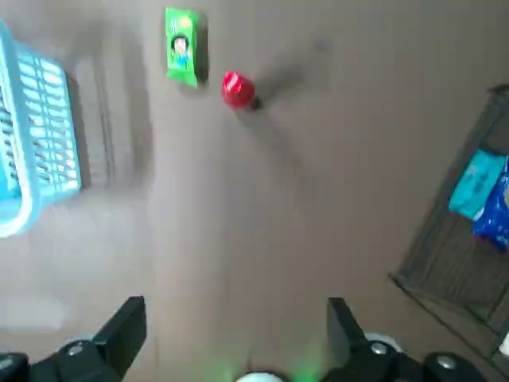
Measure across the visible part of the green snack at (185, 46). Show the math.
Actual size ≈ 5.2 cm
Edges: (167, 46), (196, 47)
Size in pixels = √((196 − 167)² + (47 − 46)²) = 29 px
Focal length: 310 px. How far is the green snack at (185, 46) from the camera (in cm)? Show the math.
Depth = focal length × actual size / size in pixels = 310 × 5.2 / 29 = 55.6 cm
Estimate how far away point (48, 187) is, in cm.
50.6
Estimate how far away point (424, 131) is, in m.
0.570
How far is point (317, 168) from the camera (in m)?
0.589
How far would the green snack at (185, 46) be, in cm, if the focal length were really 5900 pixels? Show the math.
Depth = focal length × actual size / size in pixels = 5900 × 5.2 / 29 = 1057.9 cm
